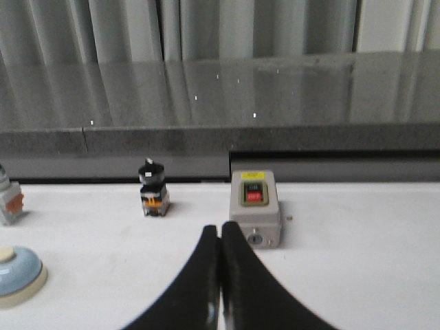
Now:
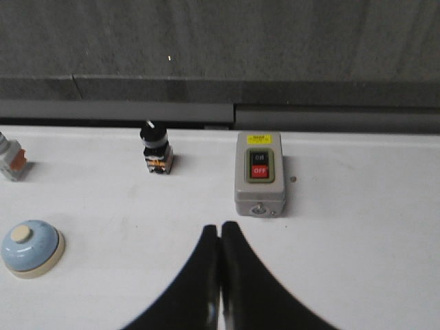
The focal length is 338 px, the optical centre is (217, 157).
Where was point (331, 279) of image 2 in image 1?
[337, 302]
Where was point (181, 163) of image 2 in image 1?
[176, 208]
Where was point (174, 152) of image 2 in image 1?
[170, 200]
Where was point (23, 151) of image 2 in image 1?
[22, 196]
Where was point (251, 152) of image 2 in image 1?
[245, 184]
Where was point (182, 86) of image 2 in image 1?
[181, 135]
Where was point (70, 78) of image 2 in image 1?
[80, 130]
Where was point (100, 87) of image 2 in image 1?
[105, 139]
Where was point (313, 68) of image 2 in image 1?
[299, 118]
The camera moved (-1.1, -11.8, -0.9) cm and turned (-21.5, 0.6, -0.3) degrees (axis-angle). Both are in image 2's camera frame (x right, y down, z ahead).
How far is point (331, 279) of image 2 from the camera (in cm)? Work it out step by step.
In image 1: (337, 302)
Lens distortion: small
Without the rotation = (337, 302) rotated by (21.5, -0.6, 0.3) degrees = (323, 167)
Parallax in y = 167 − 279 = -112 px
Pixels from centre = 167 − 157 = 10 px
Depth = (focal length × move down − pixels from centre × move ahead) / parallax = (338 × (-11.8) − 10 × (-0.9)) / (-112) = (-3988.4 − (-9)) / (-112) = -3979.4 / (-112) = 35.5 cm
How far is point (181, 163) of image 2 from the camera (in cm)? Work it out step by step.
In image 1: (176, 208)
Lens distortion: small
Without the rotation = (176, 208) rotated by (21.5, -0.6, 0.3) degrees = (172, 79)
Parallax in y = 79 − 163 = -84 px
Pixels from centre = 79 − 157 = -78 px
Depth = (focal length × move down − pixels from centre × move ahead) / parallax = (338 × (-11.8) − (-78) × (-0.9)) / (-84) = (-3988.4 − 70.2) / (-84) = -4058.6 / (-84) = 48.3 cm
